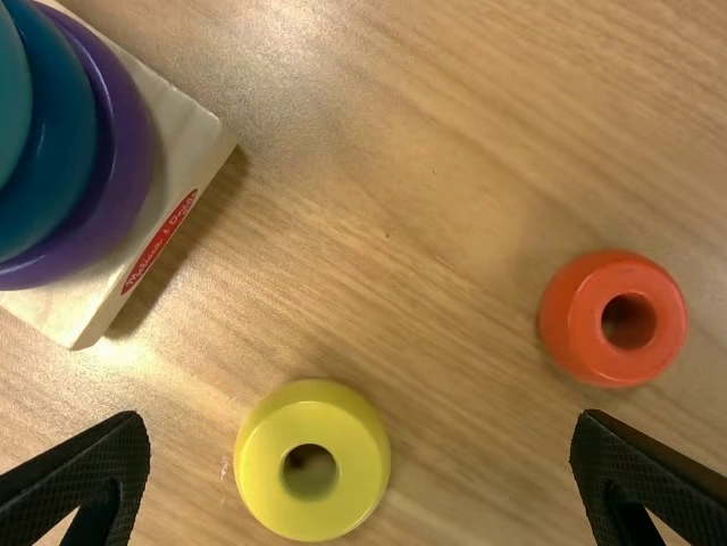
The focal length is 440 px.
The z-distance from the camera to the spot at (x=304, y=358) is 15 cm.
The z-distance from the camera to the spot at (x=19, y=159) is 9 cm.
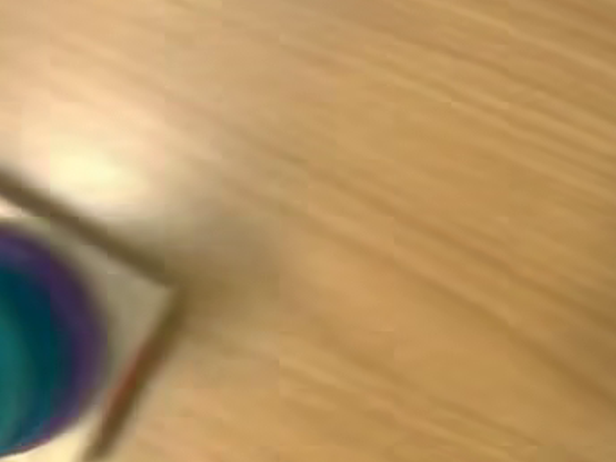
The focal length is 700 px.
The z-distance from the camera to the spot at (x=280, y=321) is 26 cm.
The z-distance from the camera to the spot at (x=559, y=412) is 25 cm.
